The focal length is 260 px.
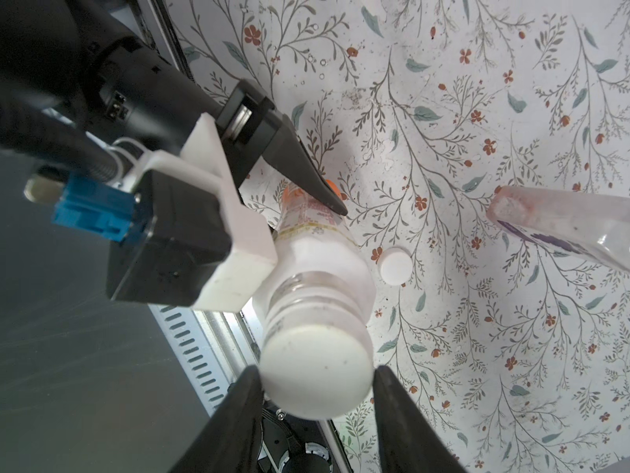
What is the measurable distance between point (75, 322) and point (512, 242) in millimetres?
511

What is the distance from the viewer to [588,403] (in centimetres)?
39.9

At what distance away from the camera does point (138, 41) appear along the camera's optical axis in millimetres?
137

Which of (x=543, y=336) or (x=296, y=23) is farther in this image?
(x=543, y=336)

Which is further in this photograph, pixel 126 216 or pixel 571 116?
pixel 571 116

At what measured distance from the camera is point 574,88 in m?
0.29

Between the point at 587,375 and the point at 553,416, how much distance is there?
0.07 metres

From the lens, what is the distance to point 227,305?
0.327 ft

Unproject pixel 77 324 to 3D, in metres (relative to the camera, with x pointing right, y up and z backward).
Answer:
(-0.258, -0.089, -0.291)

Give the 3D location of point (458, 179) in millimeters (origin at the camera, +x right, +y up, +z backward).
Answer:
(164, 61, -299)

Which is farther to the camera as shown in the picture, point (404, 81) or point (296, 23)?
point (404, 81)

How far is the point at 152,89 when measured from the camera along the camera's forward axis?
13.2 centimetres

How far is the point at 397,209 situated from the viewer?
299mm

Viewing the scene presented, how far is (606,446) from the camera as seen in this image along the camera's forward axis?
0.42 meters

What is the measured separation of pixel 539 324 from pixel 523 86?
285 millimetres

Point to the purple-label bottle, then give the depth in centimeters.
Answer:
(581,233), 20.7 centimeters

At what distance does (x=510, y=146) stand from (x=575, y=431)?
0.43m

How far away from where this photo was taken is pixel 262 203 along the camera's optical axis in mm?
282

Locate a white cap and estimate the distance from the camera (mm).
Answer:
(317, 360), 85 mm

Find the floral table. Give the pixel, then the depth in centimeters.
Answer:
[515, 103], 28.6 centimeters

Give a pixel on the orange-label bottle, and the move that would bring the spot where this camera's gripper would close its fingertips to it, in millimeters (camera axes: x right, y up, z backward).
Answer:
(323, 270), offset (2, 36, -13)
